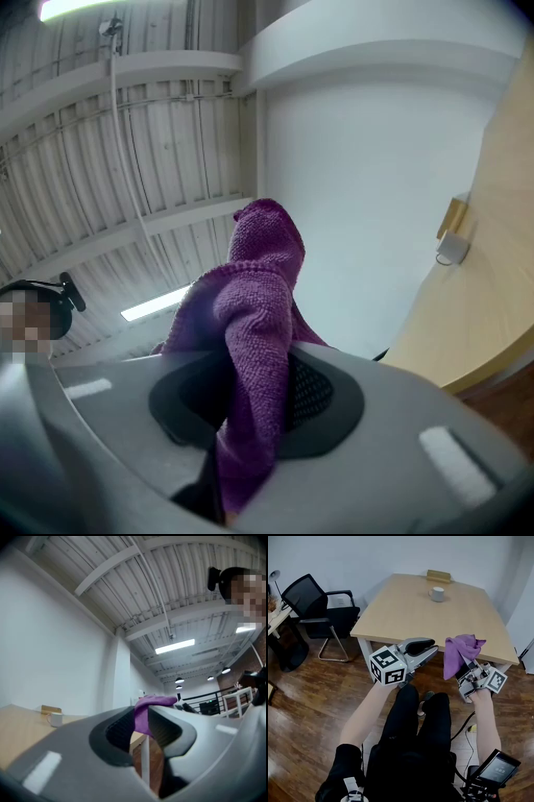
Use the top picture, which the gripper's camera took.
Question: At what distance from the camera does the point at [241, 156] appear? Use a full sentence.
Answer: The camera sees the point at [241, 156] at a depth of 1.53 meters.

Question: Given 4 meters, is the point at [314, 314] nearer the camera than that? (Y/N)
Answer: Y

Question: Tell which is farther away: the point at [386, 218] or the point at [196, 121]. Use a full sentence.
Answer: Of the point at [386, 218] and the point at [196, 121], the one farther from the camera is the point at [196, 121].

Question: Let me check the distance from the point at [241, 156] to the point at [196, 121]. Use a full sentence.
Answer: From the point at [241, 156] to the point at [196, 121] it is 0.61 meters.

Question: Is it the point at [383, 158] or the point at [183, 182] that's farther from the camera? Use a full sentence.
Answer: Checking the point at [383, 158] against the point at [183, 182], the farther from the camera turns out to be the point at [183, 182].

Question: What distance separates the point at [335, 272] from the camera? Use a full sentence.
Answer: The point at [335, 272] appears at a camera distance of 1.37 meters.

